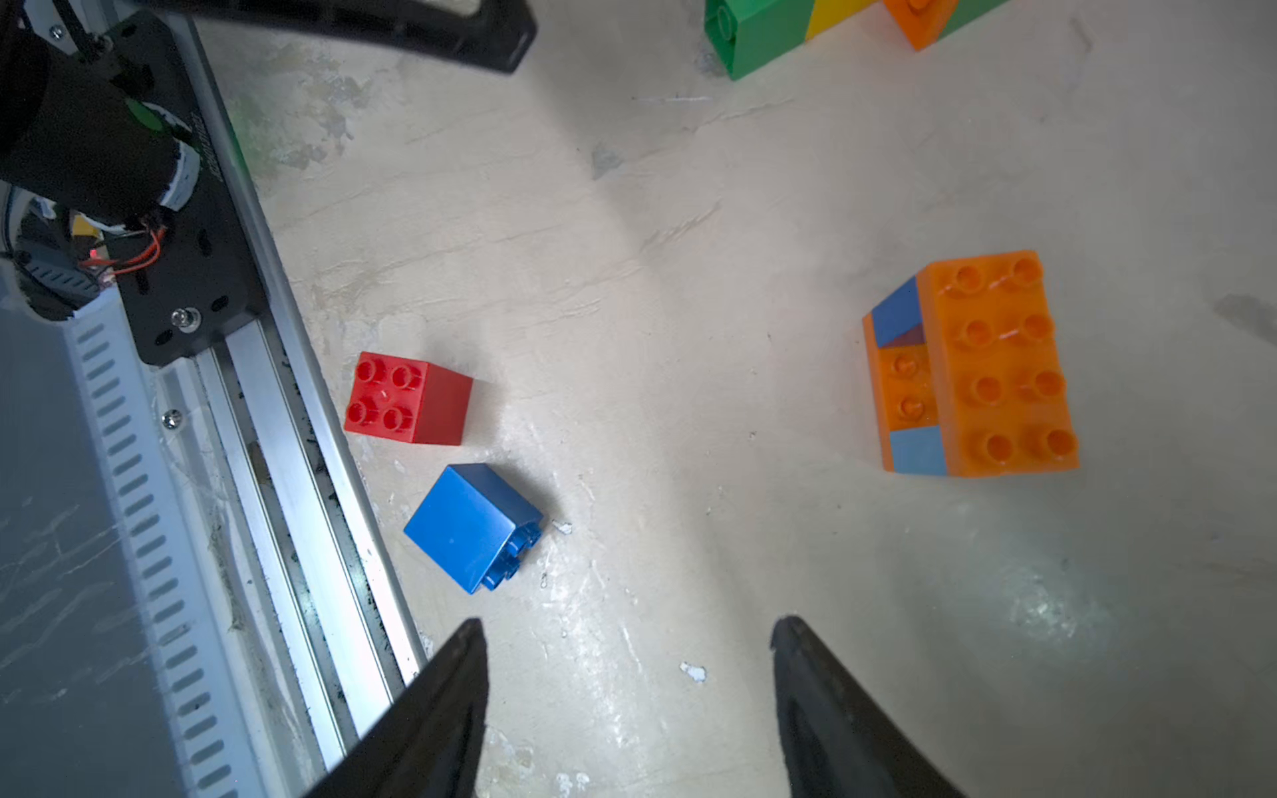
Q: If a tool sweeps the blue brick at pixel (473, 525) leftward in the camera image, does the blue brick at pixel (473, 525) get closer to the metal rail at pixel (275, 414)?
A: yes
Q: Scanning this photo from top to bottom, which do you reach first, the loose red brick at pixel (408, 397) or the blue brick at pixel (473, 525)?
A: the loose red brick
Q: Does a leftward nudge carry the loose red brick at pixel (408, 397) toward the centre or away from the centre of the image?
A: away from the centre
